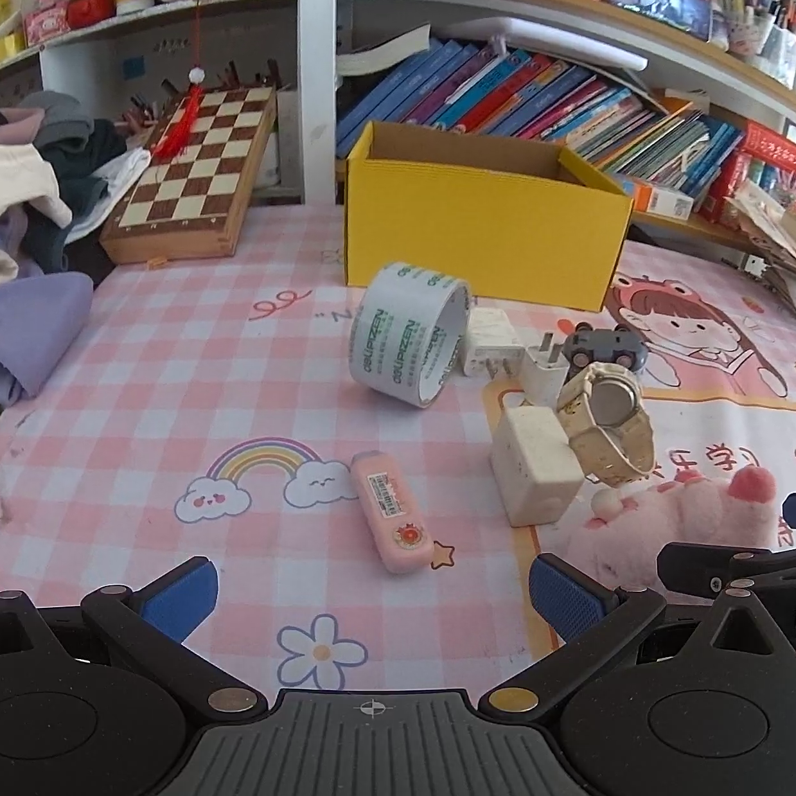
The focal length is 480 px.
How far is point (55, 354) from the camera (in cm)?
31.5
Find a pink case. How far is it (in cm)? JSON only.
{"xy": [392, 511], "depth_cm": 22.9}
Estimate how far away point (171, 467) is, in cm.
26.6
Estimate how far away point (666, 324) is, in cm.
40.9
